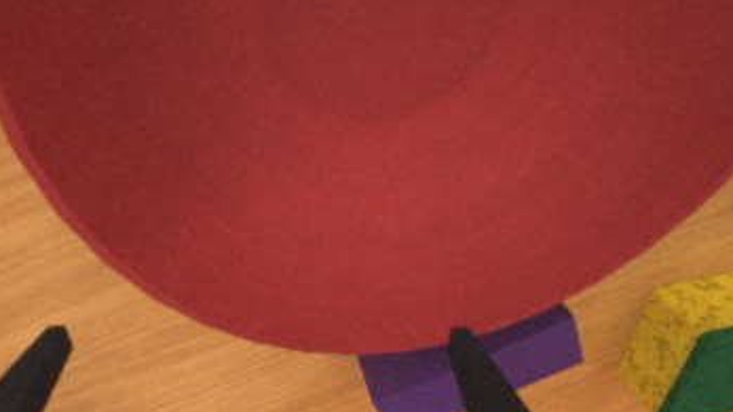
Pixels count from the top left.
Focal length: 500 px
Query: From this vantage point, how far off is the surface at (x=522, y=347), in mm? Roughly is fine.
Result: The surface at (x=522, y=347) sits about 206 mm away.
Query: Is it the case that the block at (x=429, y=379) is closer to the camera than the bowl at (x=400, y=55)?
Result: no
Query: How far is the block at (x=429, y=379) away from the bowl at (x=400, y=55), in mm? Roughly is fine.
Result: I'd say 126 mm.
